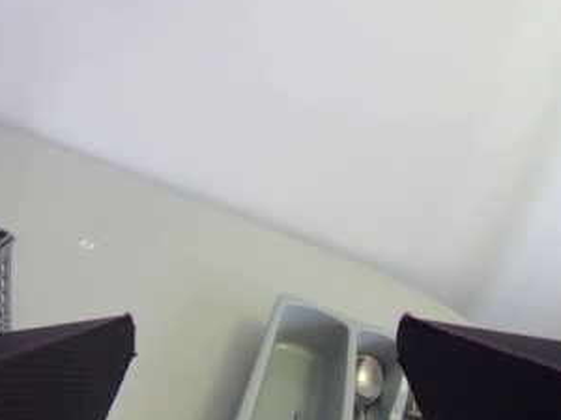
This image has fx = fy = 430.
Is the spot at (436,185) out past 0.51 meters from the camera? Yes
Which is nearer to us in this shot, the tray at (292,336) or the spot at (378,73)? The tray at (292,336), by the look of it.
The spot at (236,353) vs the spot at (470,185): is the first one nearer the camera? Yes
